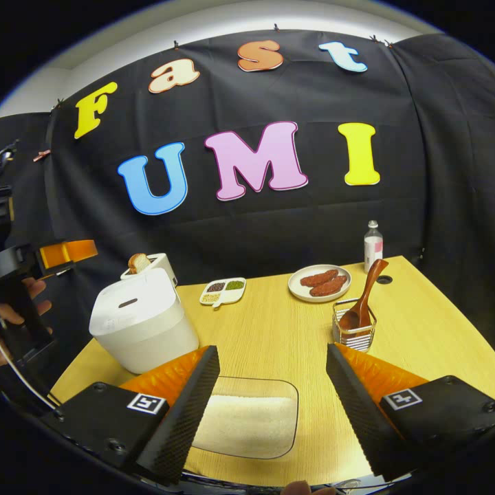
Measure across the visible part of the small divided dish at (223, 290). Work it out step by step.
Real size ≈ 16.4 cm
Edges: (200, 297), (245, 288)
Size in the image = √((245 - 200)² + (297 - 288)²) = 46 px
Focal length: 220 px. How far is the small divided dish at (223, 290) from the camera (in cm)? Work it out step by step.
Distance = focal length × real size / size in the image = 220 × 16.4 / 46 = 78.4 cm
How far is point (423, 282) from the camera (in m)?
0.564
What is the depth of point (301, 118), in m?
0.690
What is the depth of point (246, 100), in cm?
64.7
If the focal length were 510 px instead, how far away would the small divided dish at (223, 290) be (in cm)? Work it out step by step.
Distance = focal length × real size / size in the image = 510 × 16.4 / 46 = 181.8 cm
